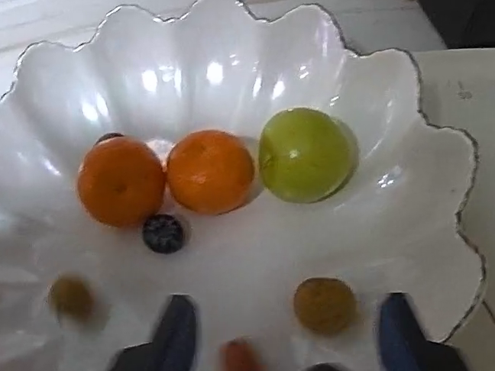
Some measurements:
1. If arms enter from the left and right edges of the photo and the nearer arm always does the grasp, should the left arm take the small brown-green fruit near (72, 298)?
yes
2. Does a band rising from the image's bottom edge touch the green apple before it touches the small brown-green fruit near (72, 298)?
no
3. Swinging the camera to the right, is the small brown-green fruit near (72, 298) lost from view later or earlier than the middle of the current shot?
earlier
